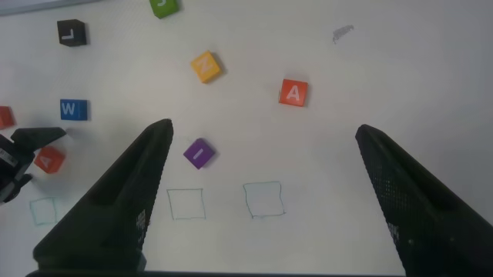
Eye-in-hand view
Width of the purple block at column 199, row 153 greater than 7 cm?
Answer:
no
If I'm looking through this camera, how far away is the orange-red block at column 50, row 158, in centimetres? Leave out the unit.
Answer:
35.9
